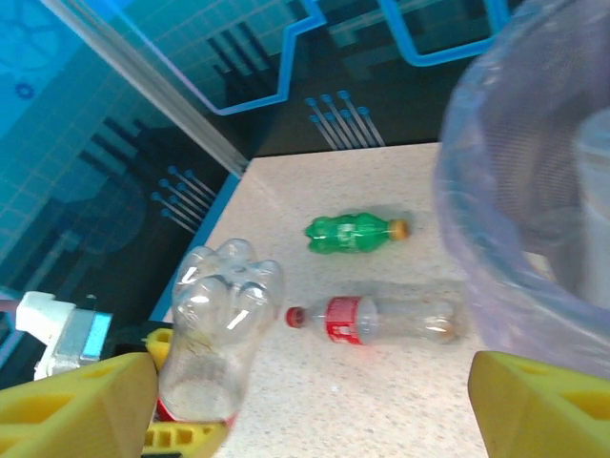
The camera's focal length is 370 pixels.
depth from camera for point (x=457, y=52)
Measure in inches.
18.7 in

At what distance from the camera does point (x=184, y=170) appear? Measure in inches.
34.8 in

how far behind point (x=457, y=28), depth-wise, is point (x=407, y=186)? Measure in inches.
6.1 in

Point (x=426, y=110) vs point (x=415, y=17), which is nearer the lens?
point (x=415, y=17)

